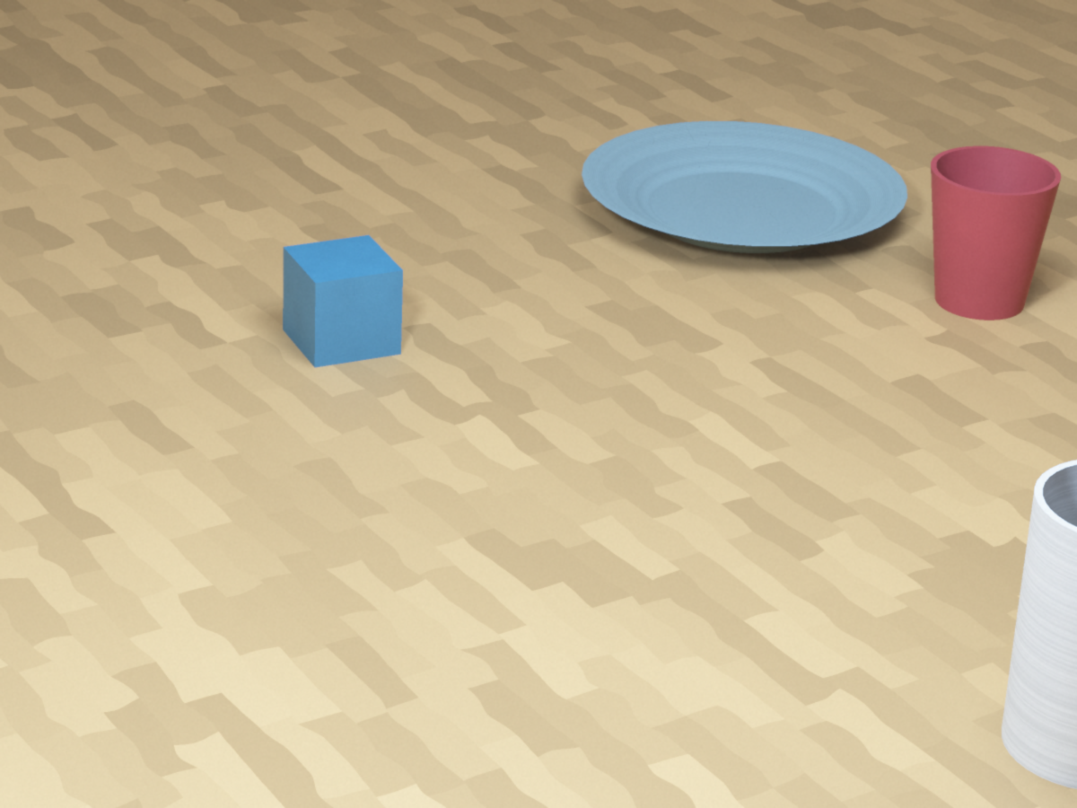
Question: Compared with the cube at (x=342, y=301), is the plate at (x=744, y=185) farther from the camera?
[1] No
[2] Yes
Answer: 2

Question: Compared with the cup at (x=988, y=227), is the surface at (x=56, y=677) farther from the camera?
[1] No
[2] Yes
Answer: 1

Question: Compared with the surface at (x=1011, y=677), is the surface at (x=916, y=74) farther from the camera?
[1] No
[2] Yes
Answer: 2

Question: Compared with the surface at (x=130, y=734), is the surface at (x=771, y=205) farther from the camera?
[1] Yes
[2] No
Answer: 1

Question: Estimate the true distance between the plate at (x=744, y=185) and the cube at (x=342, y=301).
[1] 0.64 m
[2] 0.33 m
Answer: 2

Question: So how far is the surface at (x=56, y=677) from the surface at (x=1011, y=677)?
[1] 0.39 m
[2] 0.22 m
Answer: 1

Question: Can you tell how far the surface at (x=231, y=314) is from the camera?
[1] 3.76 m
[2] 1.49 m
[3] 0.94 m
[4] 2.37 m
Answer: 2

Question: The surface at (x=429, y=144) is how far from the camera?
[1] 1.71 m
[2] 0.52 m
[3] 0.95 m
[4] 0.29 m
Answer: 1

